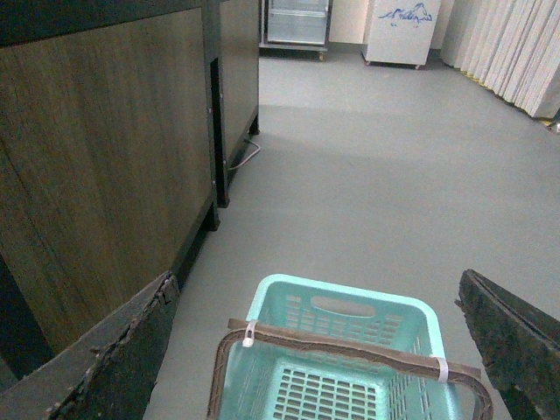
* **the point at [34, 190] vs the point at [275, 402] nearer:** the point at [34, 190]
* **camera range to the point at [248, 406]:** 566 millimetres
* **the point at [34, 251] camera range:** 339 millimetres
* **the point at [60, 122] depth estimate:** 369 millimetres
